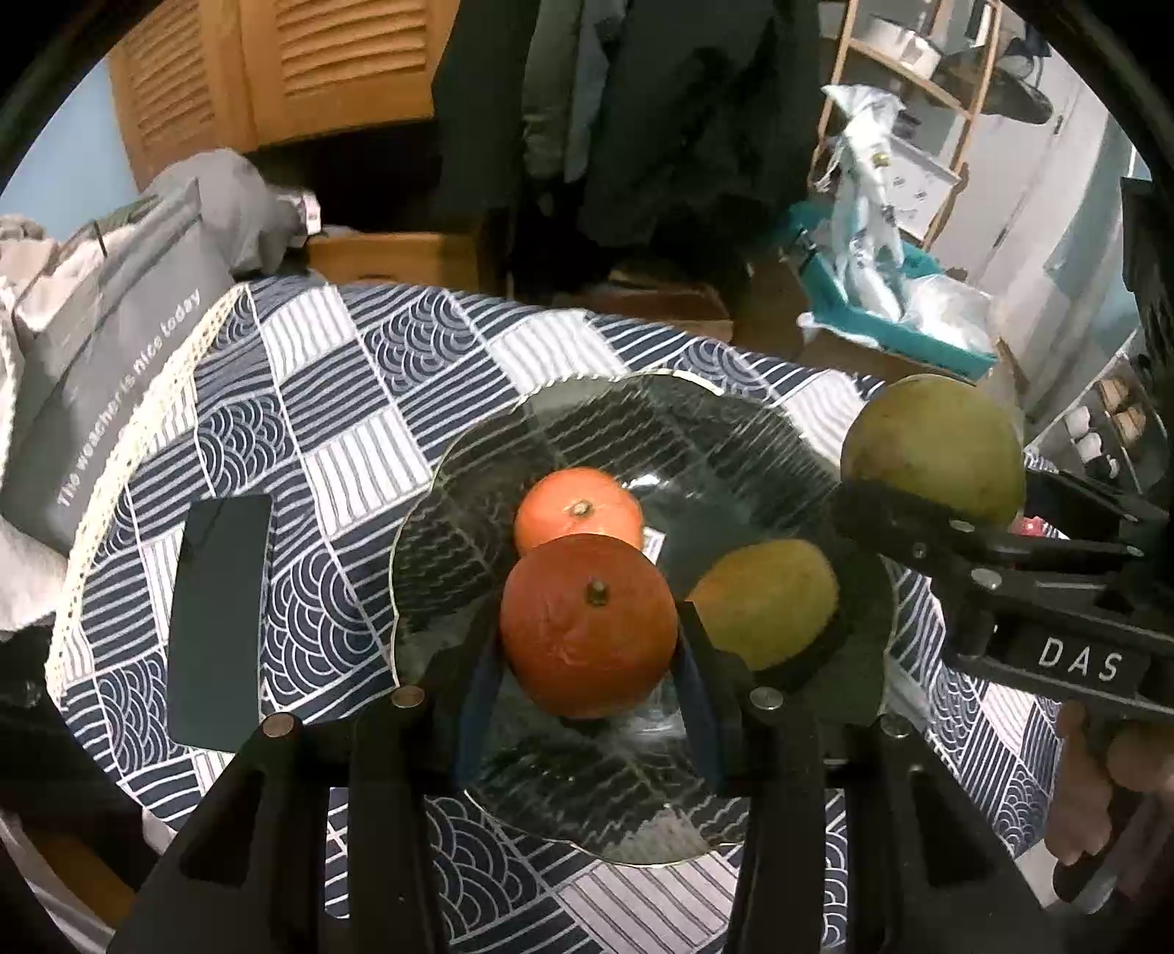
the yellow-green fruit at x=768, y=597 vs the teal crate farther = teal crate
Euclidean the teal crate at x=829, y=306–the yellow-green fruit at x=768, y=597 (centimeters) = 43.2
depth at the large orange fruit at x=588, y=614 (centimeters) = 9.1
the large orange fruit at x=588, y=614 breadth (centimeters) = 4.0
